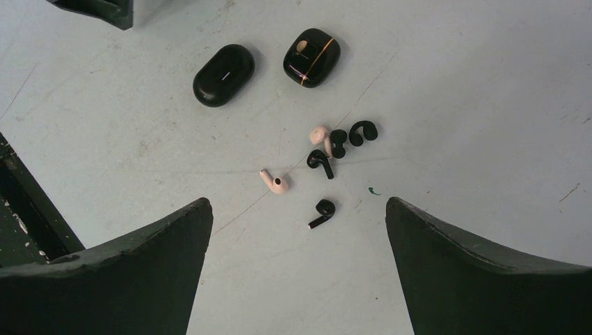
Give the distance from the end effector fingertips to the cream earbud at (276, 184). I'd put it at 0.125 m.
